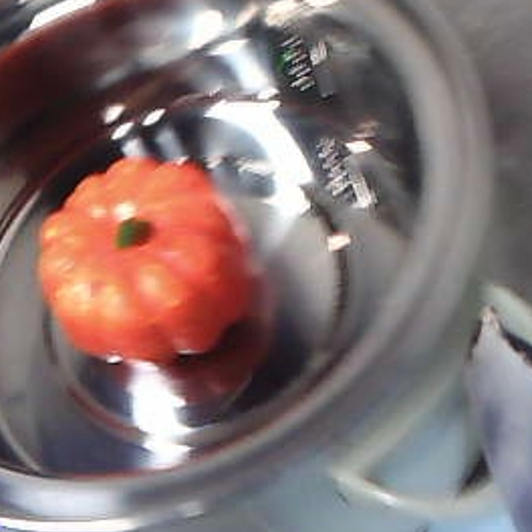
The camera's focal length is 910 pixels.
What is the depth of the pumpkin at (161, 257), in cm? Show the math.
Actual span ≈ 7.6 cm
Edges: (53, 318), (232, 218)
Span in the image = √((232 - 53)² + (318 - 218)²) = 205 px
Depth = focal length × actual span / span in the image = 910 × 7.6 / 205 = 33.7 cm
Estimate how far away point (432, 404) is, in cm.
25.3
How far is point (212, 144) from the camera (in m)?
0.403
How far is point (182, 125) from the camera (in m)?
0.402
